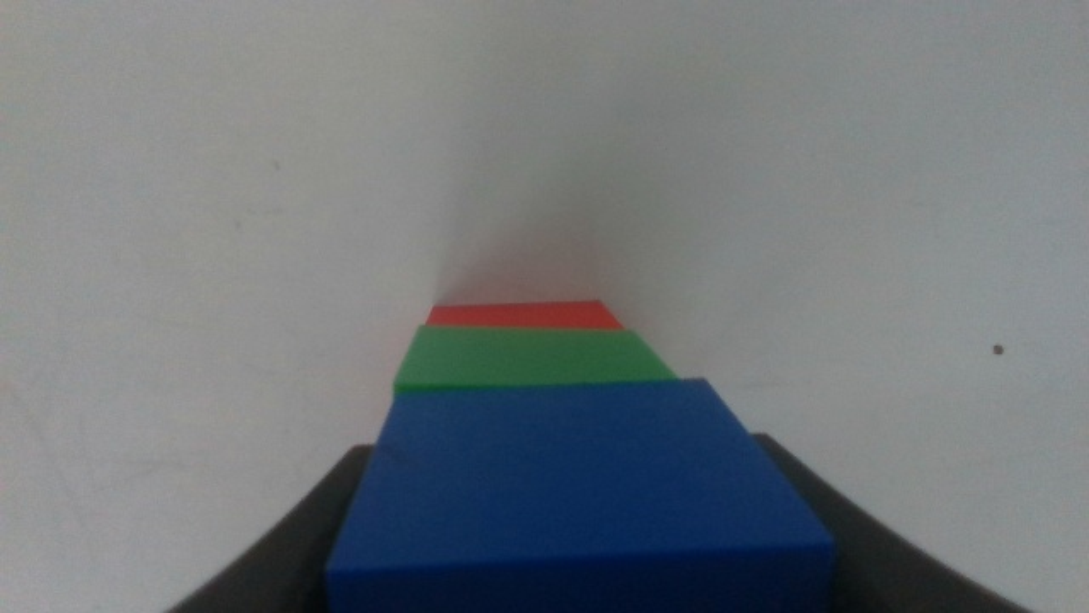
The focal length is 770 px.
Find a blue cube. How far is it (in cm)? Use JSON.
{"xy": [572, 496], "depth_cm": 12.2}
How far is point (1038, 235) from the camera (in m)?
0.25
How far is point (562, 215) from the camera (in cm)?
23.2
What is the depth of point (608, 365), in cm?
19.9
